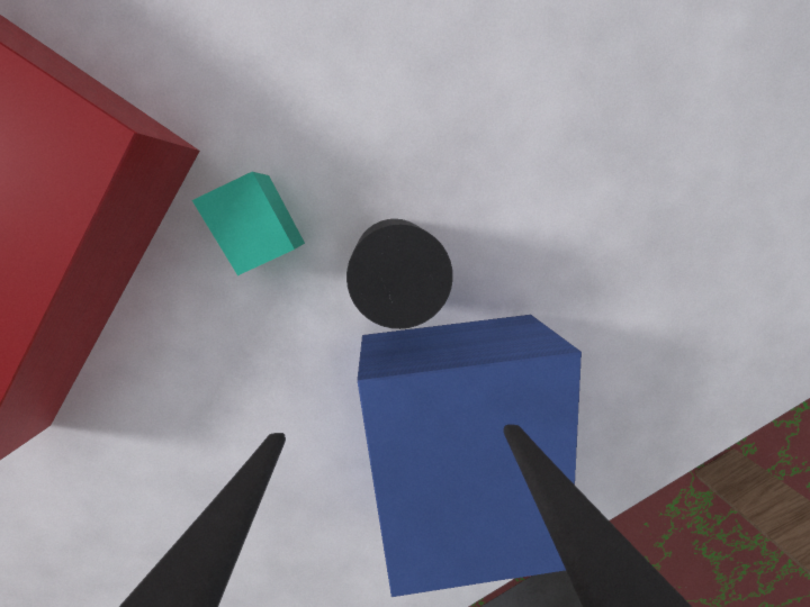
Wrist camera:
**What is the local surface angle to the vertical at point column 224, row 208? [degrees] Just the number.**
90

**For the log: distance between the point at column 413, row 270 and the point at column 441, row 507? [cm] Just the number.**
11.2

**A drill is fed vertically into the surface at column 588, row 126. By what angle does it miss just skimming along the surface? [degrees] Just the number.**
90

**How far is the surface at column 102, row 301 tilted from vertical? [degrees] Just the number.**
0

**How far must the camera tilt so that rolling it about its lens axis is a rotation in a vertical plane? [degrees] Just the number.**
73

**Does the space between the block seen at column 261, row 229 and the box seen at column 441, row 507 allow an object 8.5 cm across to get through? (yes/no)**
no

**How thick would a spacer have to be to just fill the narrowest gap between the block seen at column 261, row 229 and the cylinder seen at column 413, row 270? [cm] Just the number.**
2.5

